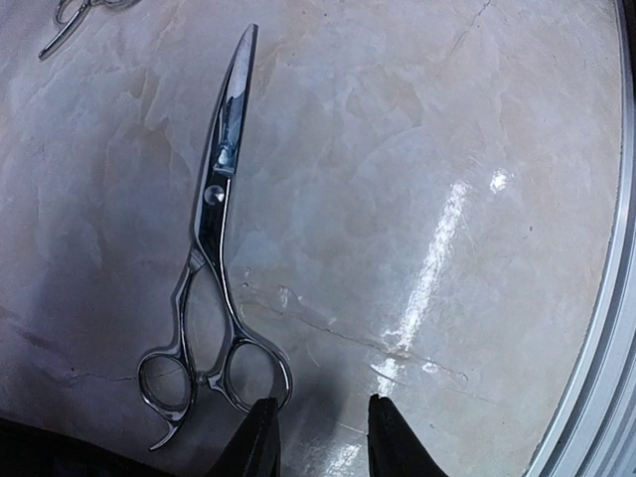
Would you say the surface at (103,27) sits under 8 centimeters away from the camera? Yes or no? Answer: no
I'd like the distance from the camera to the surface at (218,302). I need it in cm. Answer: 12 centimeters
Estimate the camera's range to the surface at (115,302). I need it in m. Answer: 0.11 meters
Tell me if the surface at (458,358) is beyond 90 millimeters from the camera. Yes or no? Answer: yes
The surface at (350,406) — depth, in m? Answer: 0.12 meters
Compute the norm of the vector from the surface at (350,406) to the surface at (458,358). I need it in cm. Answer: 4 centimeters
